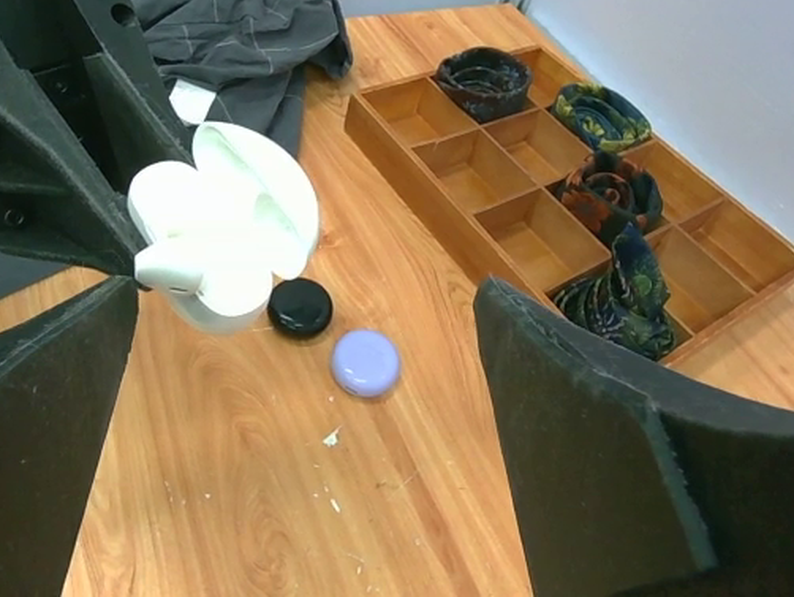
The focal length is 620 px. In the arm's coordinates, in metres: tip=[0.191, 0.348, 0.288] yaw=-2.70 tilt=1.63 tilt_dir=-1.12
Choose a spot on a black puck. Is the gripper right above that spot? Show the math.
Black puck: at (298, 303)
Where the gripper would land: (238, 578)
Gap right in the picture ≈ 0.024 m
Gap up in the picture ≈ 0.177 m
Picture right, in the arm's axes = (cos(yaw), sin(yaw)) = (cos(-2.70), sin(-2.70)) = (-0.904, -0.427)
Picture up, in the arm's axes = (-sin(yaw), cos(yaw)) = (0.427, -0.904)
Move = gap right × picture right + gap up × picture up = 0.024 × (-0.904, -0.427) + 0.177 × (0.427, -0.904) = (0.054, -0.170) m
Goal = tip + move = (0.191, 0.348) + (0.054, -0.170) = (0.245, 0.178) m
Length of the move = √(0.054² + (-0.170)²) = 0.178 m
Lined up (within 0.02 m)? 0.178 ≥ 0.02, so no
